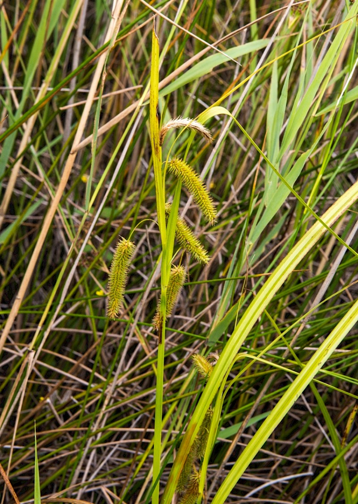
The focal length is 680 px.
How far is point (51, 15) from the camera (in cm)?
47.1
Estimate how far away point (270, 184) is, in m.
0.389
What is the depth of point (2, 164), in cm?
50.1
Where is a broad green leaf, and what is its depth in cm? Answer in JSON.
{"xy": [213, 63], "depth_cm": 42.3}
